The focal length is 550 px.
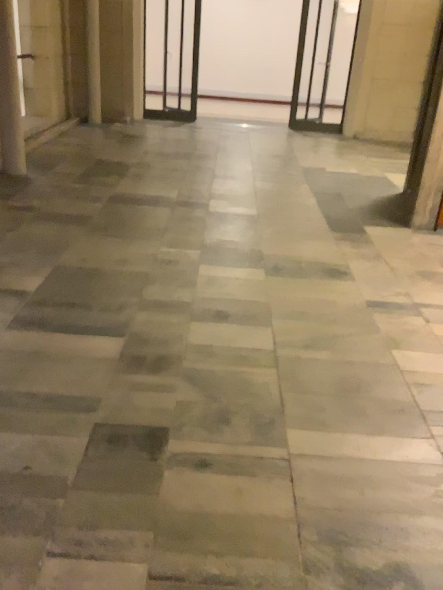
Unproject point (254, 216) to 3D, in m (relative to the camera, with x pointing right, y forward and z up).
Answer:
(0.28, 4.67, 0.66)

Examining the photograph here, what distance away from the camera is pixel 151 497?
1818 millimetres

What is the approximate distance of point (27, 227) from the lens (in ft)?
13.4

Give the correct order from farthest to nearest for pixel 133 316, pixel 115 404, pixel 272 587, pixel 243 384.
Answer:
1. pixel 133 316
2. pixel 243 384
3. pixel 115 404
4. pixel 272 587

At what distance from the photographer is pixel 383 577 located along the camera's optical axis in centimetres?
161

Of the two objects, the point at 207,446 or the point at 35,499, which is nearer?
the point at 35,499

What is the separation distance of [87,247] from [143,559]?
2.52 meters

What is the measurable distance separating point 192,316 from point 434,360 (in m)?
1.26

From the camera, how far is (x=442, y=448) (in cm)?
213

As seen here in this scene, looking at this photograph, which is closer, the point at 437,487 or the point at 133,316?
the point at 437,487

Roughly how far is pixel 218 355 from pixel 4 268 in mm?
1573

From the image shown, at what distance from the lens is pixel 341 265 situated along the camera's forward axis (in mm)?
3830

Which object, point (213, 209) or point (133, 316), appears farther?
point (213, 209)

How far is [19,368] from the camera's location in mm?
2424

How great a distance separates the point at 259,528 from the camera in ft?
5.71

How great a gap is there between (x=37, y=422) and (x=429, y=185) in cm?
377

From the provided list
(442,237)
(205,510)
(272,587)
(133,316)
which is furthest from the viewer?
(442,237)

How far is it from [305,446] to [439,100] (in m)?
3.48

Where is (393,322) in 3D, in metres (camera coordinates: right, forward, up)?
(0.97, 3.10, -0.15)

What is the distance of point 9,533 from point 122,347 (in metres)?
1.10

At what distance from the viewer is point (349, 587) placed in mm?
1572

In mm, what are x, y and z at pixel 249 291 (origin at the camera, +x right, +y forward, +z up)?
(167, 3326, 22)

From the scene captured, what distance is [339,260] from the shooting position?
3914 millimetres
